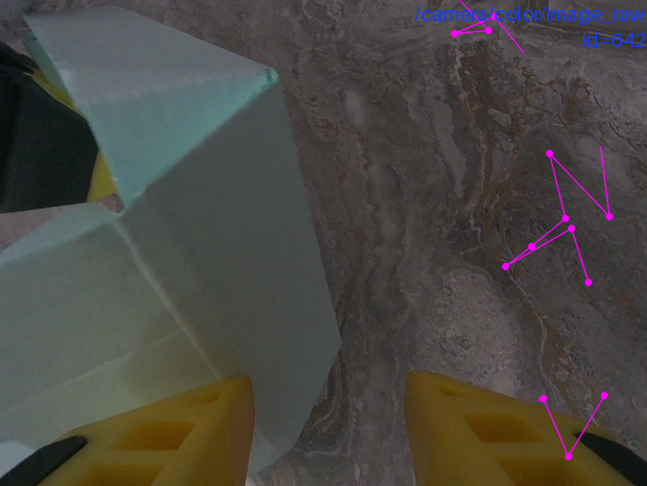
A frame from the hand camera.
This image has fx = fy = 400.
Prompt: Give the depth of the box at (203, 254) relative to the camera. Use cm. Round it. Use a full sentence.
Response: Judging by eye, the box at (203, 254) is 8cm from the camera.

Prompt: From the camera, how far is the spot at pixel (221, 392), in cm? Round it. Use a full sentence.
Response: Looking through the camera, the spot at pixel (221, 392) is about 8cm away.

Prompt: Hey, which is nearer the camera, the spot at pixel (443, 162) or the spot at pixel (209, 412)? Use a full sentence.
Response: Comparing the spot at pixel (443, 162) and the spot at pixel (209, 412), the smaller distance from the camera belongs to the spot at pixel (209, 412).

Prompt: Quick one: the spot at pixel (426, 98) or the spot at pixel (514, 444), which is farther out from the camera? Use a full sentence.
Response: Between the spot at pixel (514, 444) and the spot at pixel (426, 98), the greater distance from the camera belongs to the spot at pixel (426, 98).

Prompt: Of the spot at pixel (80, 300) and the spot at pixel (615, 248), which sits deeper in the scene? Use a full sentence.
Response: When the spot at pixel (80, 300) and the spot at pixel (615, 248) are compared by camera distance, the farther is the spot at pixel (615, 248).

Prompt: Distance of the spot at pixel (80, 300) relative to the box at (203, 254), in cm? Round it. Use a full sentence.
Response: The spot at pixel (80, 300) lies at a distance from the box at (203, 254) of about 2cm.

